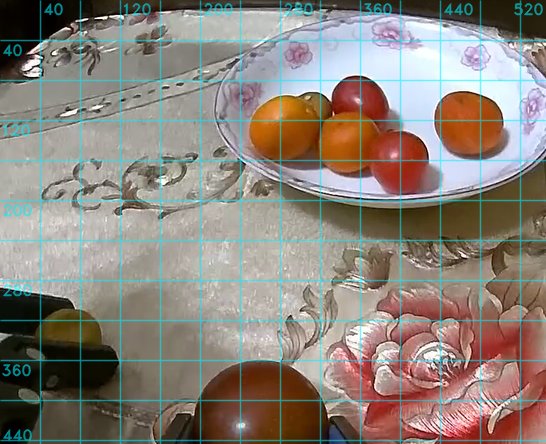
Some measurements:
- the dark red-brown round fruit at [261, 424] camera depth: 118 mm.
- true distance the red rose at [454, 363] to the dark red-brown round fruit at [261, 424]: 89 mm.
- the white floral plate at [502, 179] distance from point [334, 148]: 78 mm.
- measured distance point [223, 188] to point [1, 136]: 192 mm.
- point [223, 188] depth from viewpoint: 260 mm.
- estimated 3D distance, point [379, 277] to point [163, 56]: 261 mm.
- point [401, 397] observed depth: 167 mm.
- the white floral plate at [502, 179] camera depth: 188 mm.
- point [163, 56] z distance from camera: 373 mm.
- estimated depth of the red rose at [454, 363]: 173 mm.
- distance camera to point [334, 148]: 232 mm.
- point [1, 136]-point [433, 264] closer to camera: Point [433, 264].
